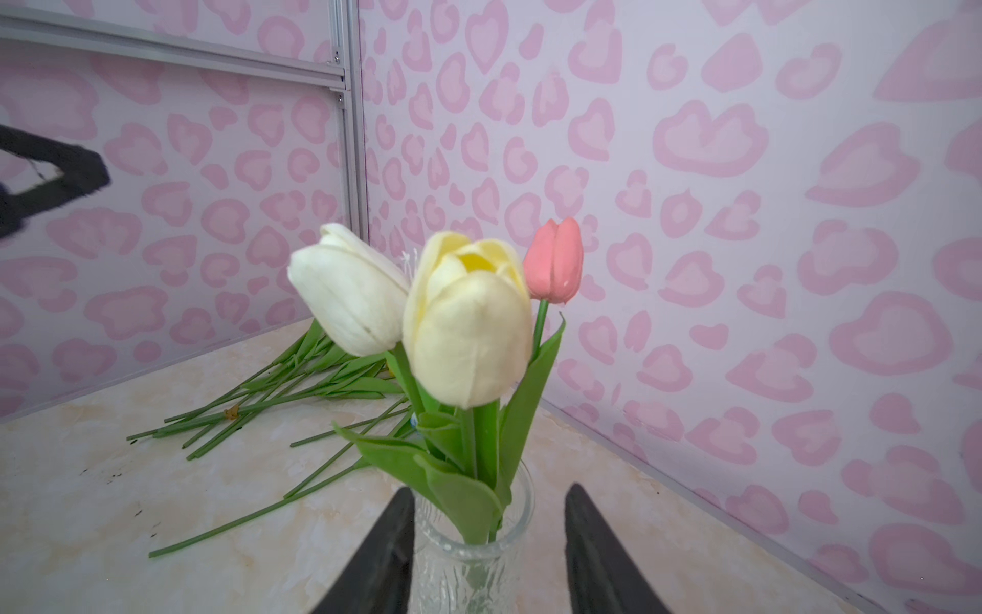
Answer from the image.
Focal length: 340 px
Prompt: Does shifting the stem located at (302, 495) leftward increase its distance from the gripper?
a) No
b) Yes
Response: b

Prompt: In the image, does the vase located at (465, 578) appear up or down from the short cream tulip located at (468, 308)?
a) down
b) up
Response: a

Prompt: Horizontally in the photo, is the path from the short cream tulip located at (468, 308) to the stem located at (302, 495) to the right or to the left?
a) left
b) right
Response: a

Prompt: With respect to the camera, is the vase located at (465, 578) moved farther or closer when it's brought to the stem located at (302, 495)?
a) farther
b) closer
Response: a

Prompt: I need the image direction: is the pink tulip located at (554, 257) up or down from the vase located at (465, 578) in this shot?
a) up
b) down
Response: a

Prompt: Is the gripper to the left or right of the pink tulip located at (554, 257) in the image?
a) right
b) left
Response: b

